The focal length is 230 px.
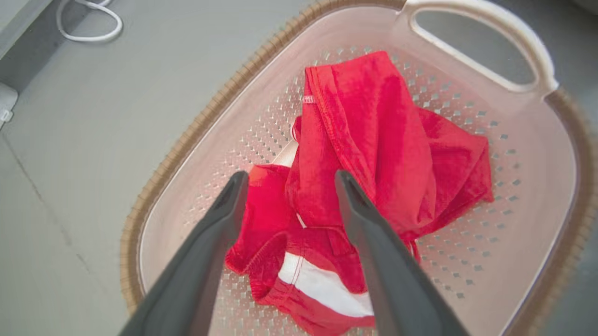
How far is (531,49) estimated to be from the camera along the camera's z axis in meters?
0.136

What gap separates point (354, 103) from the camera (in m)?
0.183

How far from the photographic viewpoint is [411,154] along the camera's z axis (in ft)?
0.554

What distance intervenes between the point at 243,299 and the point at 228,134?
157mm

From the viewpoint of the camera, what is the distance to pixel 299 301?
185 mm

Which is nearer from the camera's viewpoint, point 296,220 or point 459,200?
point 459,200

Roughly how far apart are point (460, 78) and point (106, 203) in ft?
1.553

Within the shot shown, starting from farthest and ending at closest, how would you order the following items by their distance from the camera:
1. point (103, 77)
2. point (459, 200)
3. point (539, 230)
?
1. point (103, 77)
2. point (459, 200)
3. point (539, 230)

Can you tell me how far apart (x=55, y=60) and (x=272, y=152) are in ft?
1.541

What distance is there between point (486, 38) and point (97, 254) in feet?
1.699

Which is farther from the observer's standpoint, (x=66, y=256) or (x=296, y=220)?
(x=66, y=256)

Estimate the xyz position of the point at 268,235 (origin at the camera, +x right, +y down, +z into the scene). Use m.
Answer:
(-0.033, 0.081, 0.247)

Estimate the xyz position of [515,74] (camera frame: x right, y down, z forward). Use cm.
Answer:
(15.2, -6.1, 15.5)

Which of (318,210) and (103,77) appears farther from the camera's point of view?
(103,77)

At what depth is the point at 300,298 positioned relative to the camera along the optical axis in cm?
18.4

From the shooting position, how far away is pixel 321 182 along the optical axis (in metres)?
0.207

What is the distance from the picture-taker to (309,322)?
0.189 m

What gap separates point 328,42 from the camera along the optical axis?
202 mm

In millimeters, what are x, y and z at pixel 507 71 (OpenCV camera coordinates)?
(148, -64, 157)

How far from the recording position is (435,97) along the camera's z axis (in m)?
0.215

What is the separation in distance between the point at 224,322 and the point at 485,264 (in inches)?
8.09

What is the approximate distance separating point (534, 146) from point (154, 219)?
0.949ft

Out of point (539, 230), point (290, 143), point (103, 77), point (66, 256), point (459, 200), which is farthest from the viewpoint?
point (103, 77)
